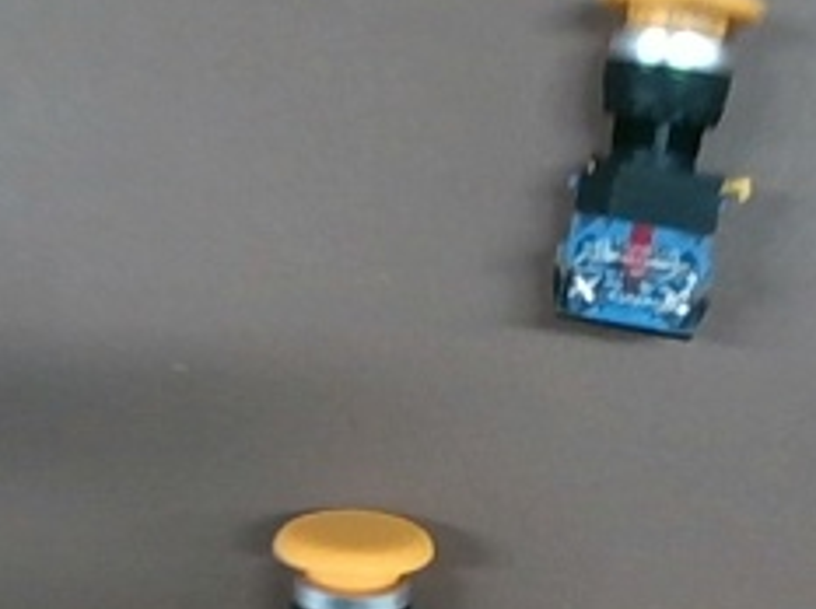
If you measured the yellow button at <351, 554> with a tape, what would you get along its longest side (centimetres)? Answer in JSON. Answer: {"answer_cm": 4}
